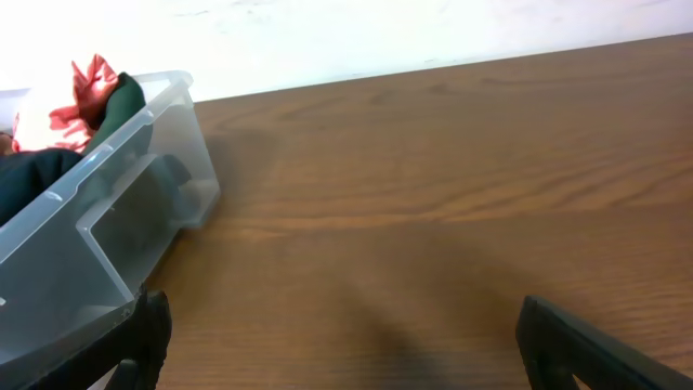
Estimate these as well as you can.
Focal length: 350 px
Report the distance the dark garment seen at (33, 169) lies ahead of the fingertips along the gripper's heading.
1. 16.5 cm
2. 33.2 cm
1
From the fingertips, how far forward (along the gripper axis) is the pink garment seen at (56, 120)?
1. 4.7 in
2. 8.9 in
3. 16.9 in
2
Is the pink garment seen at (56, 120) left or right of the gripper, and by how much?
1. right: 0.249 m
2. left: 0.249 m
2
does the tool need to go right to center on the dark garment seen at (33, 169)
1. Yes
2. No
2
